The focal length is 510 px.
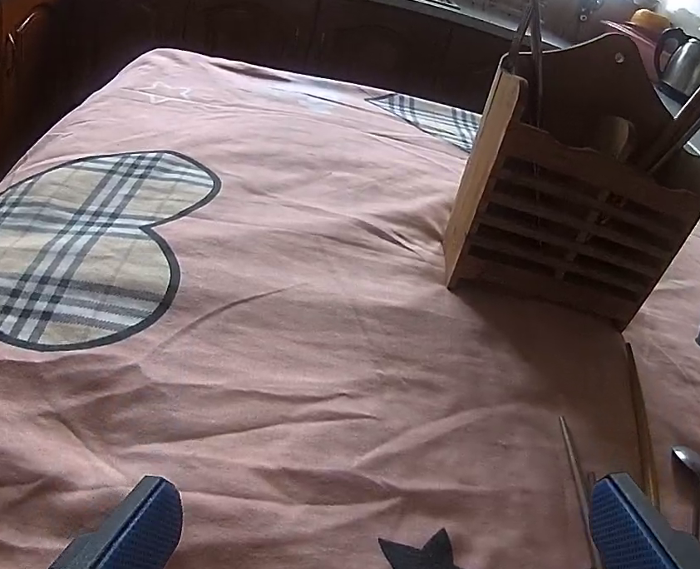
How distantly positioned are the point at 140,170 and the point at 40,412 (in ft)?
0.69

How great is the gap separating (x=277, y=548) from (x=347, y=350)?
0.364 ft

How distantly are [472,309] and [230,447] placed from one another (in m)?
0.17

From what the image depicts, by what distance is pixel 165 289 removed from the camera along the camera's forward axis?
0.839ft

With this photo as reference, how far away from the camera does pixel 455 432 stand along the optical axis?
0.754ft

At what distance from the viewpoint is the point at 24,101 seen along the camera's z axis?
107.7 cm

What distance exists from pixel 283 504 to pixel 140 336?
0.351 feet

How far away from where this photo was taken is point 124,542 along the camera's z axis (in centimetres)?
8.1

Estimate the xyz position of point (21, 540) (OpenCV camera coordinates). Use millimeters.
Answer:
(-123, 89, 143)

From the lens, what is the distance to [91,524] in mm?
155

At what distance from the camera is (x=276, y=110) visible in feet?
1.58

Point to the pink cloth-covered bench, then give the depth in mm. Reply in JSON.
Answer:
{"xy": [281, 370], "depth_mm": 234}

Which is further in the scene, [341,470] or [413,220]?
[413,220]

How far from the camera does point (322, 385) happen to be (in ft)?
0.76

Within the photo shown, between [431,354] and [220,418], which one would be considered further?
[431,354]

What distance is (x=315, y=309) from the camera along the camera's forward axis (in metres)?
0.27

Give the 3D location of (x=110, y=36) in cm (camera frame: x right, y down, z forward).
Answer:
(-67.5, -71.0, 121.6)

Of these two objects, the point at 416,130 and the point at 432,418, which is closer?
the point at 432,418
